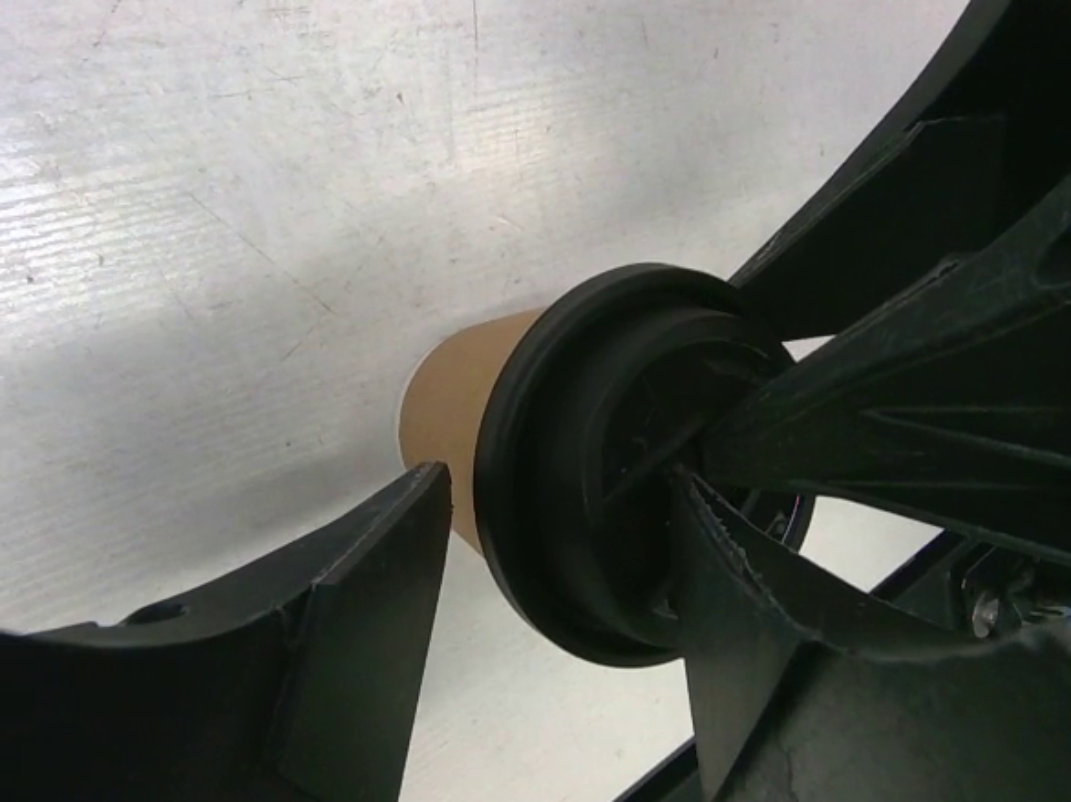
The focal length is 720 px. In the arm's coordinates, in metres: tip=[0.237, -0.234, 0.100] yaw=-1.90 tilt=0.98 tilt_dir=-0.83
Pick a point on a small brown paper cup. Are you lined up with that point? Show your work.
Small brown paper cup: pixel (452, 384)
Going straight down, the gripper lands at: (557, 485)
Gap right in the image ~ -0.001 m
Gap up in the image ~ 0.020 m
Image right, in the arm's axes = (cos(yaw), sin(yaw)) = (cos(-1.90), sin(-1.90)) = (-0.323, -0.946)
Image up, in the arm's axes = (-sin(yaw), cos(yaw)) = (0.946, -0.323)
Move = gap right * image right + gap up * image up = -0.001 * (-0.323, -0.946) + 0.020 * (0.946, -0.323) = (0.019, -0.006) m
New position = tip + move = (0.237, -0.234) + (0.019, -0.006) = (0.256, -0.240) m
Distance to move = sqrt(0.019**2 + (-0.006)**2) = 0.01992 m
Lined up (within 0.02 m)? 0.01992 < 0.02, so yes
